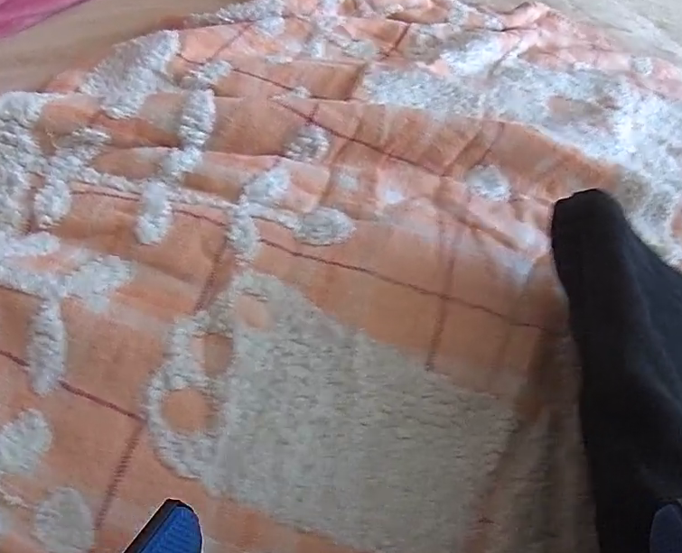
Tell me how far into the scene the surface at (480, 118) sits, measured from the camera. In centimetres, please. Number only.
24.7
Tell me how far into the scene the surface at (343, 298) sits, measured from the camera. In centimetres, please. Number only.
18.9
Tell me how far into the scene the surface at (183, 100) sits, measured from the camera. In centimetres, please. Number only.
21.6
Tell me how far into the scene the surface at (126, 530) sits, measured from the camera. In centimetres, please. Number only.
13.4
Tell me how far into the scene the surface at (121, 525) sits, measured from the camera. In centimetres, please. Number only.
13.4
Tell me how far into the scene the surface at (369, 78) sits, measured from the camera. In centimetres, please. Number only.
28.1
